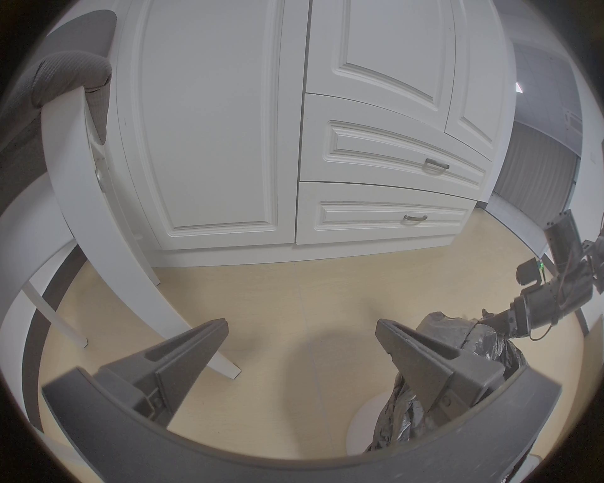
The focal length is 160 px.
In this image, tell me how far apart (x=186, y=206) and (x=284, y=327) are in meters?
0.372

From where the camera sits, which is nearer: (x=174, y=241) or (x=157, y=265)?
(x=174, y=241)

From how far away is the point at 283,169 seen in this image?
1.083 ft

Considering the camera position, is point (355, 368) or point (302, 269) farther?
point (302, 269)

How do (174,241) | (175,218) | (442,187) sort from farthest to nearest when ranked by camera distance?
(442,187)
(174,241)
(175,218)

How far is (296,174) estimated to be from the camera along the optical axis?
342 millimetres

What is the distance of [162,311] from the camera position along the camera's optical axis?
0.327 feet

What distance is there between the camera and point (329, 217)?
0.426m

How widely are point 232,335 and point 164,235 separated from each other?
0.324 meters

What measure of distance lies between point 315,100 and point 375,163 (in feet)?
0.651

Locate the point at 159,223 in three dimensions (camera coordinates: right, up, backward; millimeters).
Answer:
(-377, 50, -342)

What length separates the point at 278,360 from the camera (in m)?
0.294

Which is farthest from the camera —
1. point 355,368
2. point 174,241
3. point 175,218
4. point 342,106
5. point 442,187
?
point 442,187

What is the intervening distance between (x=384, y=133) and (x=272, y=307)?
0.500 metres

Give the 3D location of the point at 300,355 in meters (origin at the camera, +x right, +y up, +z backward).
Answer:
(-0.003, -0.243, -0.306)

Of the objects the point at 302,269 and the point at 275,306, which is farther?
the point at 302,269

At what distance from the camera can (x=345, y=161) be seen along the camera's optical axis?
339 millimetres

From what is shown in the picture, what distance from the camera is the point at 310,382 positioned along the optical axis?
261 mm

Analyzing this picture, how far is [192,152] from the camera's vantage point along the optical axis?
26.8 cm

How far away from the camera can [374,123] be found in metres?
0.287

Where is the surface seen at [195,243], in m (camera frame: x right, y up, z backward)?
(-0.295, -0.004, -0.401)

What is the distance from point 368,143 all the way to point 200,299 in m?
0.574

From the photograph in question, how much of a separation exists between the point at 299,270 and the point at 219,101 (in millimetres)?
467
